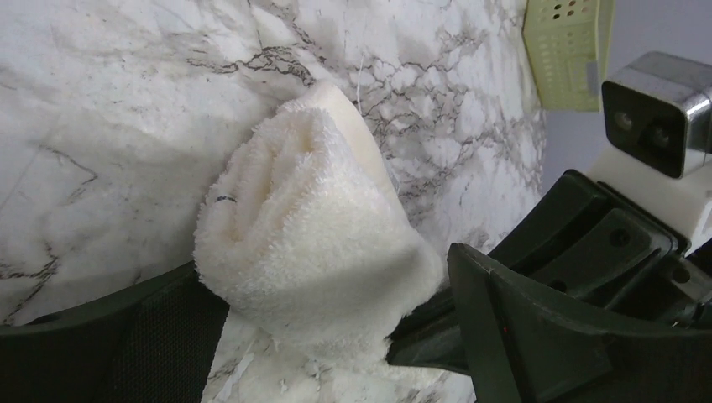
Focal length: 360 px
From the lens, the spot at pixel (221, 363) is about 0.151m away.
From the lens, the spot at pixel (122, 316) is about 0.077m away.
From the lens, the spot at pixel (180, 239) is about 0.133m away.
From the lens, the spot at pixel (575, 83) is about 0.519m away.
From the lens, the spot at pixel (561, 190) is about 0.174m away.
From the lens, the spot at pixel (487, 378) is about 0.107m away.
